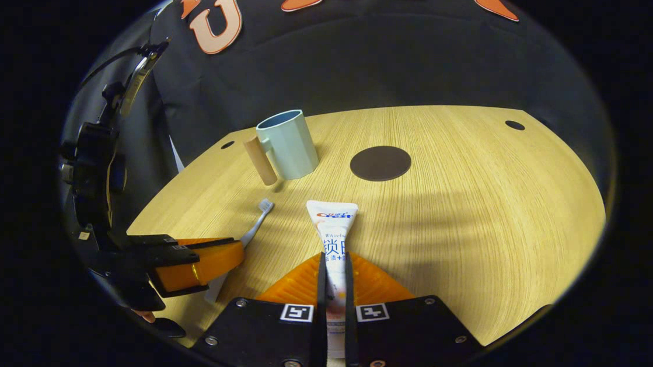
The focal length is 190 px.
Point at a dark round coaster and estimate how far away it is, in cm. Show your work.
Location: (380, 163)
Endpoints: (350, 163), (411, 163)
Apparent size = 411 - 350 = 61 px
Real size: about 9.0 cm
Depth = focal length * real size / apparent size = 190 * 9.0 / 61 = 28.0 cm
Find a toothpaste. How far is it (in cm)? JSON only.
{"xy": [334, 234], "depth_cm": 14.6}
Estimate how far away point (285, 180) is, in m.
0.296
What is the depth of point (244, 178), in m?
0.340
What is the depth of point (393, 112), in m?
0.430
